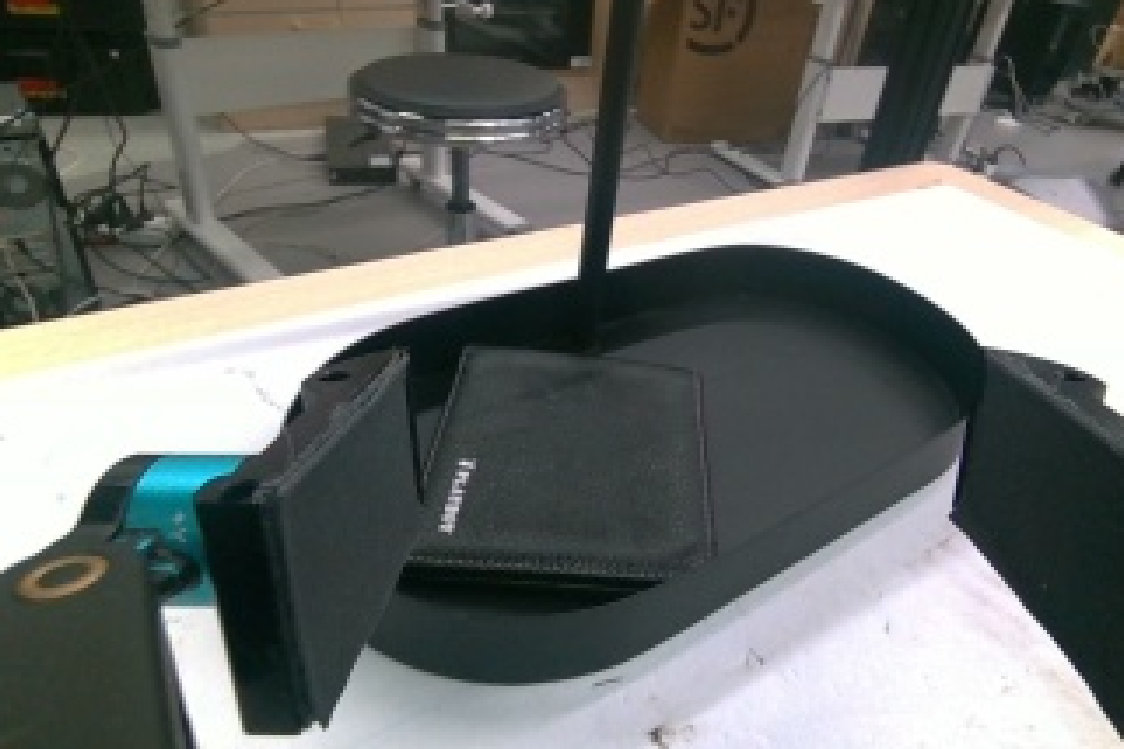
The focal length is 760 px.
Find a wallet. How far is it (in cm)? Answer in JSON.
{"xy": [572, 470], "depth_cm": 26.1}
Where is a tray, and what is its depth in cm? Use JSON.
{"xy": [894, 344], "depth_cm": 37.1}
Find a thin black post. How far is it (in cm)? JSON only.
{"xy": [611, 141], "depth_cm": 28.8}
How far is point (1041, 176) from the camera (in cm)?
268.4
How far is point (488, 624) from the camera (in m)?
0.193
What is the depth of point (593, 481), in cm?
25.8
